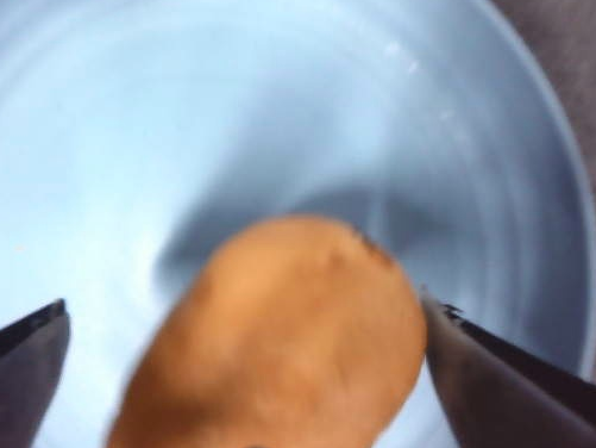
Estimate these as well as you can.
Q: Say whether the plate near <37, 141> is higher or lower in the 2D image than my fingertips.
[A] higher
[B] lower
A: [A] higher
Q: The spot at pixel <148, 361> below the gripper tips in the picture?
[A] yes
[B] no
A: [A] yes
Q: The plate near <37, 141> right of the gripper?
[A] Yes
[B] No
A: [B] No
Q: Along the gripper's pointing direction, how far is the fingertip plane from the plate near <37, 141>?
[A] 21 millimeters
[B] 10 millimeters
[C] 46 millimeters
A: [C] 46 millimeters
